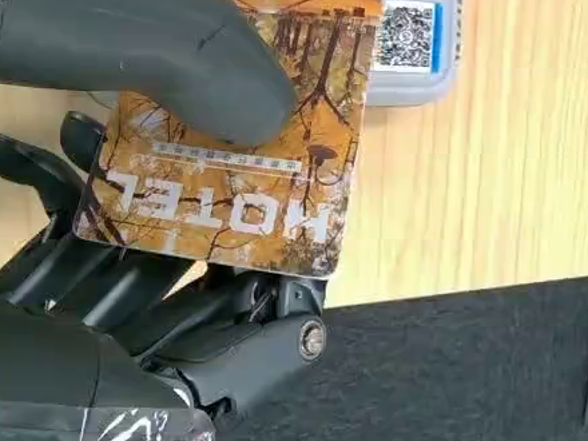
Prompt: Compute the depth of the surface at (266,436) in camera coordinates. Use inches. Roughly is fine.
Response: around 44in

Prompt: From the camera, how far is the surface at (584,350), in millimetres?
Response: around 1433mm

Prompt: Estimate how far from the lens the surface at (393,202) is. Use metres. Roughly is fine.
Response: around 0.23m

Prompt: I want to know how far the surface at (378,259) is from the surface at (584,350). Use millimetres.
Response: around 1408mm

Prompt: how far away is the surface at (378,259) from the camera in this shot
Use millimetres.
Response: around 236mm

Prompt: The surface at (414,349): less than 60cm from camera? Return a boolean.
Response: false

